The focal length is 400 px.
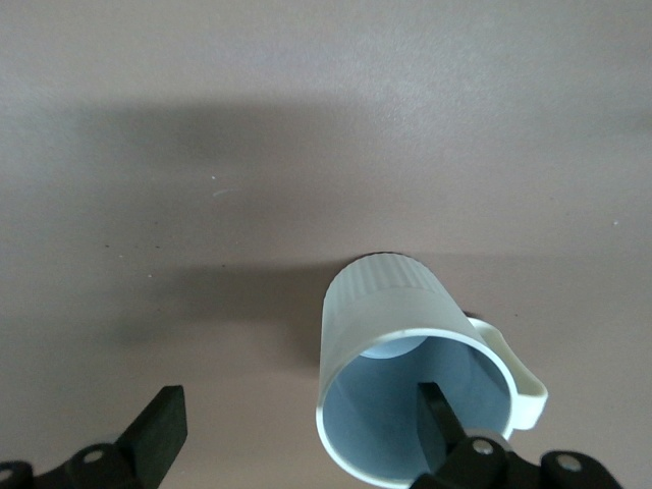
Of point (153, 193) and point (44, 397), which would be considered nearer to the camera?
point (153, 193)

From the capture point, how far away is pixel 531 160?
8.59 inches

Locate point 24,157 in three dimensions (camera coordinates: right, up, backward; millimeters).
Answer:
(-166, 48, -213)

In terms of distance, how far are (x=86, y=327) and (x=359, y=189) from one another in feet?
0.630

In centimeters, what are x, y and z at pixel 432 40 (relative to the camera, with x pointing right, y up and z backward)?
(5.2, 10.4, -19.7)

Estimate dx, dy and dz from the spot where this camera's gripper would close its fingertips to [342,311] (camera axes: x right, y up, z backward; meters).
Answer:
(0.018, 0.029, -0.023)

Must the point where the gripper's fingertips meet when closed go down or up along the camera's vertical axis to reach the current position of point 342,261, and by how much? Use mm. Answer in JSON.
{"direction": "up", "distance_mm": 51}

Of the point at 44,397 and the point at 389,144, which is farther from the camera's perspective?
the point at 44,397

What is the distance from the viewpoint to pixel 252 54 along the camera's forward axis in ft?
0.651

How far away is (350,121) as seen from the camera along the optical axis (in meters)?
0.210

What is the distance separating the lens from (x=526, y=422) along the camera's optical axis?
0.581ft

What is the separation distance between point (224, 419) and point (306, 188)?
172 mm

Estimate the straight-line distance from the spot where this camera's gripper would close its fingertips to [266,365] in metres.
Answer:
0.102

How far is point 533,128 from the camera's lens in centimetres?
21.3

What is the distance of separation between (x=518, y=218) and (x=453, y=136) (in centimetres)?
6.3

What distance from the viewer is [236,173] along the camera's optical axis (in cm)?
21.8

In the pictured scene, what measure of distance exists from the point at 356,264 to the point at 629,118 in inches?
6.62

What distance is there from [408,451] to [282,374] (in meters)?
0.102

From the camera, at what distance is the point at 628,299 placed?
24.8 centimetres

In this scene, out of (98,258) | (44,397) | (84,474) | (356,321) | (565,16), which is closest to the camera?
(84,474)

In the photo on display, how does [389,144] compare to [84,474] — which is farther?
[389,144]

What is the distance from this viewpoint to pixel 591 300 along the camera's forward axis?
0.811ft

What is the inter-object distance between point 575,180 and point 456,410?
14.4 centimetres

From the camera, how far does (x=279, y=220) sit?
0.227m

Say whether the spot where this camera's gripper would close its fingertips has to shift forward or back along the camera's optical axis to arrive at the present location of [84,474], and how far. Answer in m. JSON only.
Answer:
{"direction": "back", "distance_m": 0.068}

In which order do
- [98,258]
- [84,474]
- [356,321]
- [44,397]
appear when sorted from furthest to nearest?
[44,397], [98,258], [356,321], [84,474]

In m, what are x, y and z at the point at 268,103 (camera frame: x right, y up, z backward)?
(-0.032, 0.075, -0.206)
